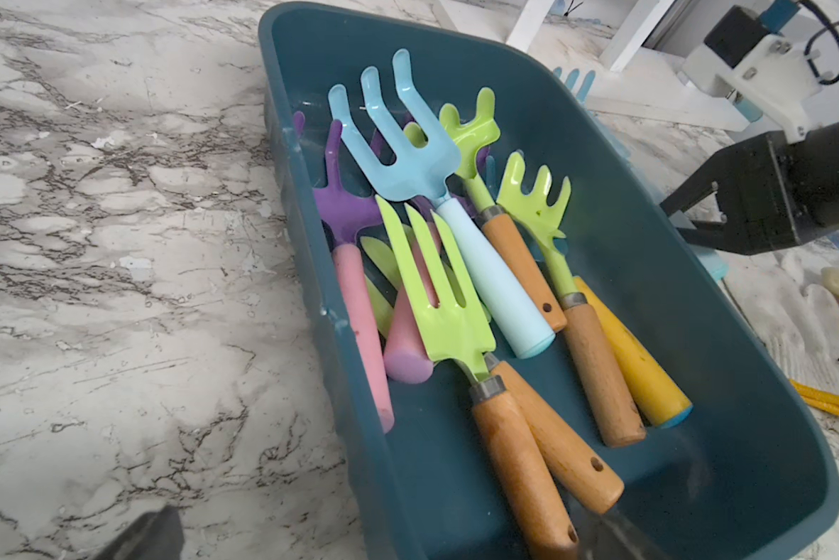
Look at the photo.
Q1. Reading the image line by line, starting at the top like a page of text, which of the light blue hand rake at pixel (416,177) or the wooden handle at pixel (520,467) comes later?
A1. the wooden handle

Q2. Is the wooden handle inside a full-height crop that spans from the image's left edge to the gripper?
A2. no

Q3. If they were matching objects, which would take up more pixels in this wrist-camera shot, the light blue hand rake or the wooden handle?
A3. the wooden handle

